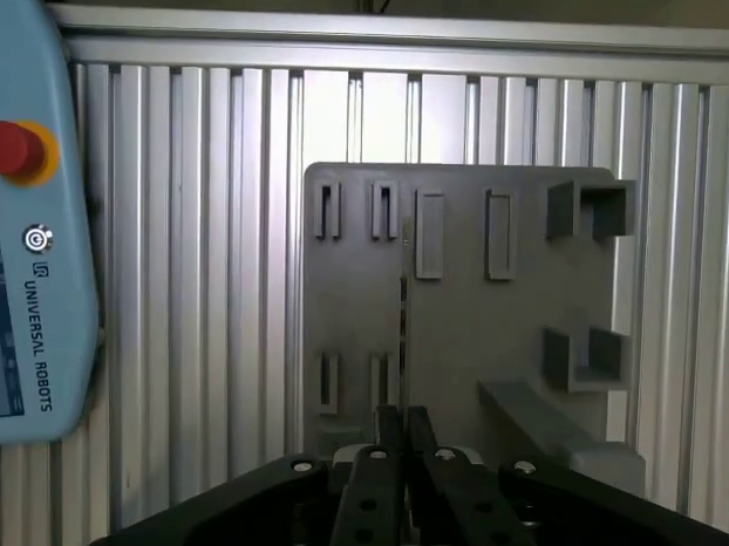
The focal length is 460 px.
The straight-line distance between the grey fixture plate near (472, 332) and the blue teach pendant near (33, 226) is 277 mm.
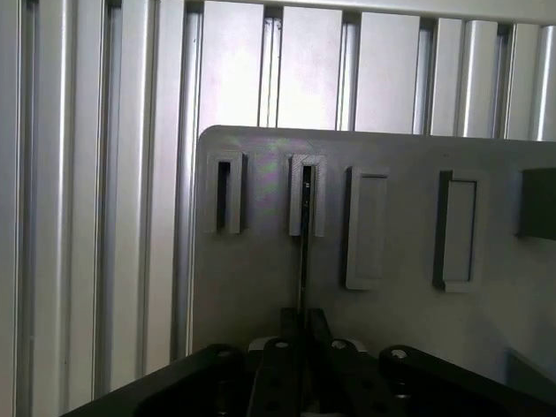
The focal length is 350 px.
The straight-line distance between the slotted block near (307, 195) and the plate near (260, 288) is 53 mm.
